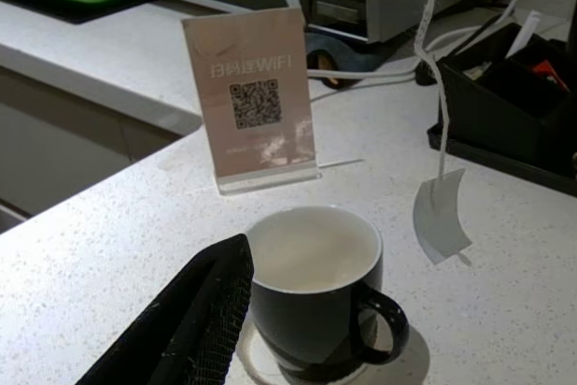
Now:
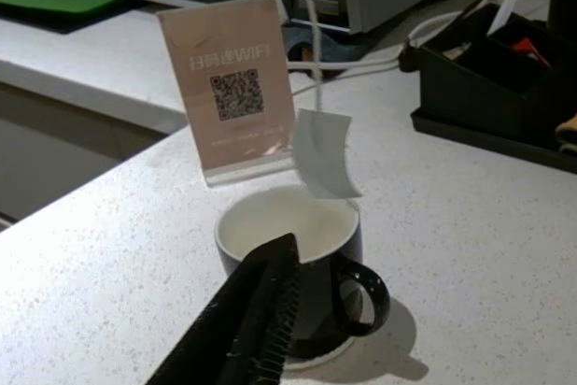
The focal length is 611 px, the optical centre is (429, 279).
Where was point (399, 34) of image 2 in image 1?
[415, 45]
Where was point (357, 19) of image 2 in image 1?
[375, 28]
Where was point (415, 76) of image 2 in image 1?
[432, 91]
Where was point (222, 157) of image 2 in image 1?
[237, 165]
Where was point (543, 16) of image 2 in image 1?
[562, 36]
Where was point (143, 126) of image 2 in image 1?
[153, 124]
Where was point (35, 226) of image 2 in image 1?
[42, 226]
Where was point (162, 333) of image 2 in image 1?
hidden
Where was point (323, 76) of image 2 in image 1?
[338, 84]
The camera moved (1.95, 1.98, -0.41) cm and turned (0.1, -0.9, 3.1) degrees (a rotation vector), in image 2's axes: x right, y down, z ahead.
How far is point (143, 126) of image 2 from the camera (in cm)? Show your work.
In image 1: (153, 124)
Lens distortion: small
With the camera's turn undone = (153, 124) rotated by (-0.1, 0.9, -3.1) degrees = (157, 141)
Disparity in y = 141 - 126 = 15 px
Pixels from centre = 141 - 279 = -138 px
Depth = (focal length * move down - pixels from centre * move ahead) / disparity = (611 * 1.98 - (-138) * (-0.41)) / 15 = (1209.78 - 56.58) / 15 = 1153.2 / 15 = 76.9 cm
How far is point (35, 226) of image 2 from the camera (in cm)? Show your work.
In image 1: (42, 226)
Lens distortion: small
With the camera's turn undone = (42, 226) rotated by (-0.1, 0.9, -3.1) degrees = (53, 248)
Disparity in y = 248 - 226 = 22 px
Pixels from centre = 248 - 279 = -31 px
Depth = (focal length * move down - pixels from centre * move ahead) / disparity = (611 * 1.98 - (-31) * (-0.41)) / 22 = (1209.78 - 12.71) / 22 = 1197.07 / 22 = 54.4 cm
